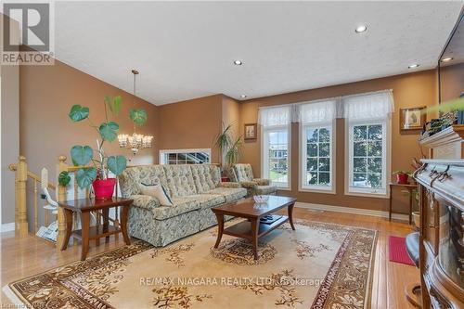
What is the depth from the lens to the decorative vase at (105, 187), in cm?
288.7
